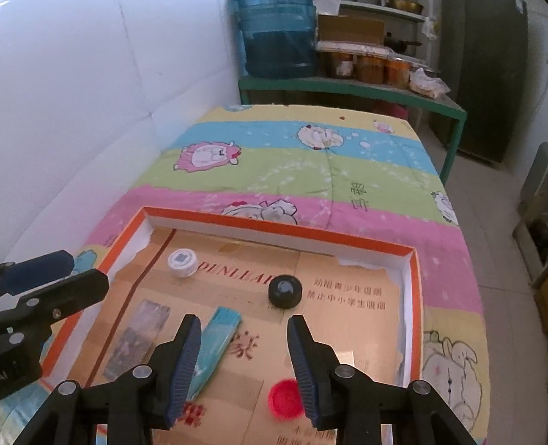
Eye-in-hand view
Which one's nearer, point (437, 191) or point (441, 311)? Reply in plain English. Point (441, 311) is closest.
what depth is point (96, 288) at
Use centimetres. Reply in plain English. It's 11.3 cm away.
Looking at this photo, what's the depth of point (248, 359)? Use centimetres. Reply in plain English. Maybe 18.1 cm.
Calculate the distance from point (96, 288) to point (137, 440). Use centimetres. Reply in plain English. Around 9.8 cm, point to point.
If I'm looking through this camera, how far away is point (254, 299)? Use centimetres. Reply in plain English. Its depth is about 22.2 cm.
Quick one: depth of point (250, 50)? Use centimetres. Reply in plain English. It's 78.7 cm away.
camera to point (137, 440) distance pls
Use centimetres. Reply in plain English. 4.0 cm from the camera.
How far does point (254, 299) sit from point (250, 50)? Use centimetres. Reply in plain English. 89.3 cm or so.
